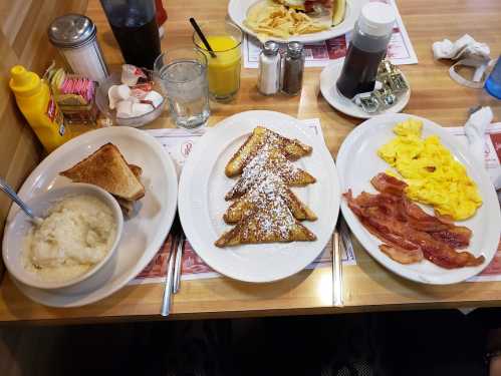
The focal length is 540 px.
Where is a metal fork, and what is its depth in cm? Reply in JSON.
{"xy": [171, 269], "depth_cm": 80.5}
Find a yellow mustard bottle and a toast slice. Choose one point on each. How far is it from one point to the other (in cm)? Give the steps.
Yellow mustard bottle: at (38, 107), depth ≈ 84.3 cm
Toast slice: at (266, 229), depth ≈ 82.0 cm
Gap in the image plane ≈ 39.9 cm
Depth gap = 84.3 − 82.0 = 2.3 cm
Total distance = √(gap in the image plane² + depth gap²) = √(39.9² + 2.3²) = 40.0 cm
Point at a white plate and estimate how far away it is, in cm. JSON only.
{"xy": [217, 183], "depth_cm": 89.0}
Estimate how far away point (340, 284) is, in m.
0.80
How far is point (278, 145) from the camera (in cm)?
90.4
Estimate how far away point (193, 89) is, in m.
0.93
